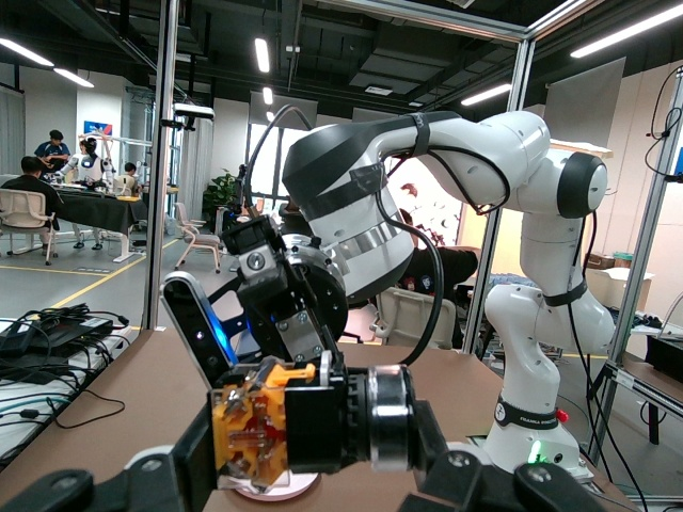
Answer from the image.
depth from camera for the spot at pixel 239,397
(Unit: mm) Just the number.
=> 130
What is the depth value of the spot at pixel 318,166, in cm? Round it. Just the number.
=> 43
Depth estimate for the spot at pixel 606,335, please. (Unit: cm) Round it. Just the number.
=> 77
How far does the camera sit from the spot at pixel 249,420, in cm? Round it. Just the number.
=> 13
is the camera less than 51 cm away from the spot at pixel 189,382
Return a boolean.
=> False
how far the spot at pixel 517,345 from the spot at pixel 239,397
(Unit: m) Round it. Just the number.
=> 0.85
